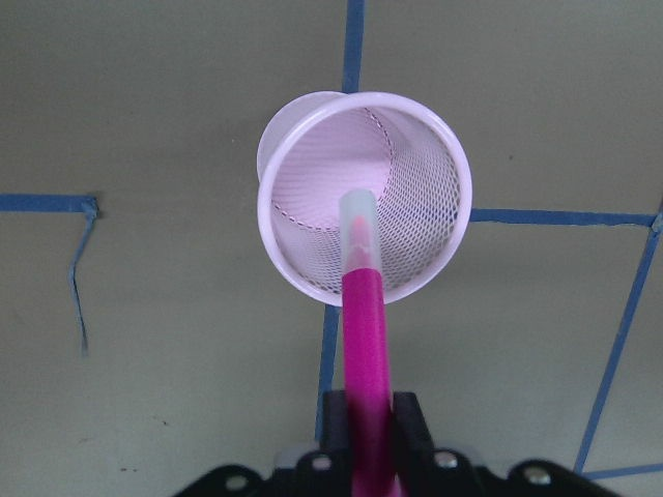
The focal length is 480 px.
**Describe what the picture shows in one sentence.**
A black gripper holds a bright pink pen-like object with a pale, translucent tip over a light pink mesh cup on a grey surface marked with blue tape.

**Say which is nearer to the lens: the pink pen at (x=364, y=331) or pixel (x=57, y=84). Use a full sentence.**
Looking at the pink pen at (x=364, y=331) and pixel (x=57, y=84), what sits nearer the lens is the pink pen at (x=364, y=331).

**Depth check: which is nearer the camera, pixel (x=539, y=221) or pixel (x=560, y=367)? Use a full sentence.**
Out of pixel (x=539, y=221) and pixel (x=560, y=367), closest to the camera is pixel (x=539, y=221).

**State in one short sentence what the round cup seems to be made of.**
It seems to be made of painted or coated metal mesh.

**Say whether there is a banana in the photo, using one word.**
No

